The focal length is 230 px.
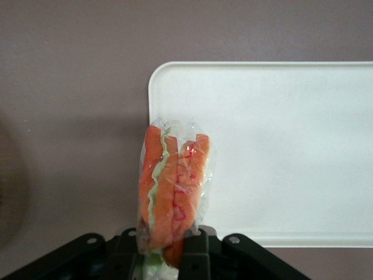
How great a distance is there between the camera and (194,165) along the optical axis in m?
0.146

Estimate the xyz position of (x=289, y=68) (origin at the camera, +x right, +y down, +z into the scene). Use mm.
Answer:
(131, -97, 292)

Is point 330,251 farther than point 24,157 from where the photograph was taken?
Yes

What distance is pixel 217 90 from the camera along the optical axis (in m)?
0.299

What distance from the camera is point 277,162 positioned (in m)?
0.320

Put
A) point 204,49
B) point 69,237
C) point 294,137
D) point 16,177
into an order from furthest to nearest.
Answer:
point 69,237
point 16,177
point 294,137
point 204,49

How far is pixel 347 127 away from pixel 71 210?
1.374ft

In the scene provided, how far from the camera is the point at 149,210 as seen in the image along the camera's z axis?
4.74 inches

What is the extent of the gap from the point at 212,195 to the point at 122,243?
234 mm

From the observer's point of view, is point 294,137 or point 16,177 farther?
point 16,177

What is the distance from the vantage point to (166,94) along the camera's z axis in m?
0.300

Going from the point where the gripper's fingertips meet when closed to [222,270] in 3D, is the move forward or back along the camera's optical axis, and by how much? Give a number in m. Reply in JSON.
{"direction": "back", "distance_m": 0.057}

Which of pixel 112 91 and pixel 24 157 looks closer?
pixel 112 91

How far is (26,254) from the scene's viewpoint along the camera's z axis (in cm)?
36.2

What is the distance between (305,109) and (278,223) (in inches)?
6.77

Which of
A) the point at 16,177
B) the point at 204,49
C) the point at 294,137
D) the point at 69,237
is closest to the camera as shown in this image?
the point at 204,49

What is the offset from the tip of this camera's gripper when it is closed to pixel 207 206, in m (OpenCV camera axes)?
(0.041, 0.041, 0.171)

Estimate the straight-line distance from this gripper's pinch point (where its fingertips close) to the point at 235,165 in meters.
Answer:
0.178

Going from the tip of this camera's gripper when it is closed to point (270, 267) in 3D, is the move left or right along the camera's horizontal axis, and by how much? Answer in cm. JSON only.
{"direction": "right", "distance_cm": 4.5}

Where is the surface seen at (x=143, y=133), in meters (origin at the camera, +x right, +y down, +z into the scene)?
(-0.062, -0.014, 0.316)

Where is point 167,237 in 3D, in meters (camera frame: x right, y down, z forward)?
(-0.010, 0.045, 0.108)

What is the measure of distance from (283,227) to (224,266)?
0.278 metres

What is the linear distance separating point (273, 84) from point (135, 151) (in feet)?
0.686

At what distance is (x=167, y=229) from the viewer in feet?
0.363

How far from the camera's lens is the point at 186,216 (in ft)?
0.384

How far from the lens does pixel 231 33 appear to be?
0.286 m

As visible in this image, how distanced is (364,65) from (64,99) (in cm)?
39.9
